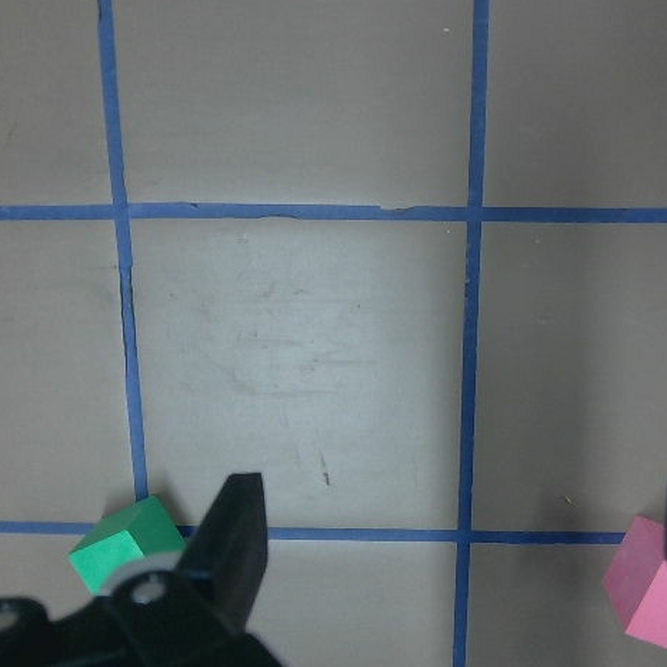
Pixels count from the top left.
Operator: To crop this photo so the pink cube @ [654, 609] stays in but the green cube @ [137, 532] is cut off, which side should I trim from, right or left?
Robot: left
Operator: Suppose an object were set at the exact midpoint of the pink cube @ [654, 609] and the green cube @ [137, 532]. Would it show up right of the pink cube @ [654, 609] in the image?
Robot: no
